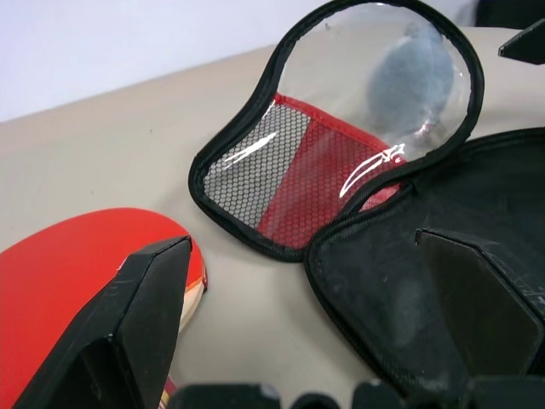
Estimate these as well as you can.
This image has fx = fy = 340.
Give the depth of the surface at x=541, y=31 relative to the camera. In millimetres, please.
It's about 215 millimetres away.
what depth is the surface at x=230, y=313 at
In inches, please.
I'd say 7 inches.
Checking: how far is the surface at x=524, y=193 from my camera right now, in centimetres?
Estimated at 21 centimetres.
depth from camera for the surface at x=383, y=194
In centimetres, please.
Somewhere near 21 centimetres.
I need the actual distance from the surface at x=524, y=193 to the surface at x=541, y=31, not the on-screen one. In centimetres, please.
Around 11 centimetres.
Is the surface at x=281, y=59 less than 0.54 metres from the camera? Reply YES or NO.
YES.
